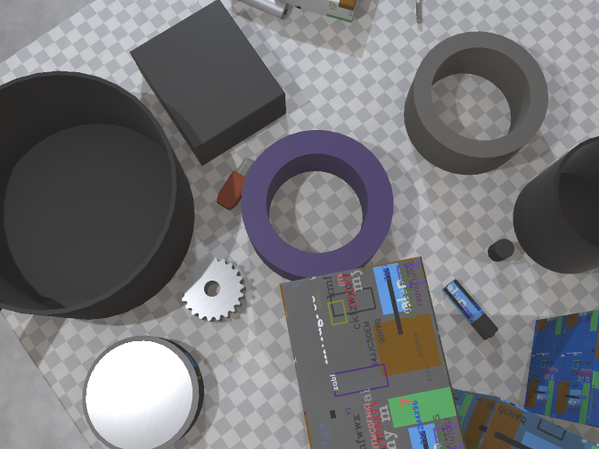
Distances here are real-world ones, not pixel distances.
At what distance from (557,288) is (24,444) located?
93.1 centimetres

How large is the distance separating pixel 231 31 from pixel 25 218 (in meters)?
0.224

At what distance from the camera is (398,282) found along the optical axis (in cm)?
23.8

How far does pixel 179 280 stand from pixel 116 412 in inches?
4.39

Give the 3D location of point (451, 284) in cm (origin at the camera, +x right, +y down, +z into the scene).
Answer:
(11.7, 4.7, 51.4)

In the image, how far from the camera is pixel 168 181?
0.542m

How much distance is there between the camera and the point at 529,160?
549mm

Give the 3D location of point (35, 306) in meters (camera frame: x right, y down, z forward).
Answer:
(-0.198, 0.061, 0.495)

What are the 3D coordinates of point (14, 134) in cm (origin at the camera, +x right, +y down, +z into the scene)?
(-22.2, -7.0, 51.6)

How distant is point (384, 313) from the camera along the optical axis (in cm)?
23.6

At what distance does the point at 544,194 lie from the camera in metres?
0.471

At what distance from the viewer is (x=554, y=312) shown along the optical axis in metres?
0.524

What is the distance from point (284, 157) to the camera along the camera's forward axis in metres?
0.500

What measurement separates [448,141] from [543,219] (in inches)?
3.52

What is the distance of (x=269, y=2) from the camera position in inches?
22.14

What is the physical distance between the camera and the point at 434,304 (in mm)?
526

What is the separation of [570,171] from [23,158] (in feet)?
1.467

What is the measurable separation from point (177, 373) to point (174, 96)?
0.210 metres
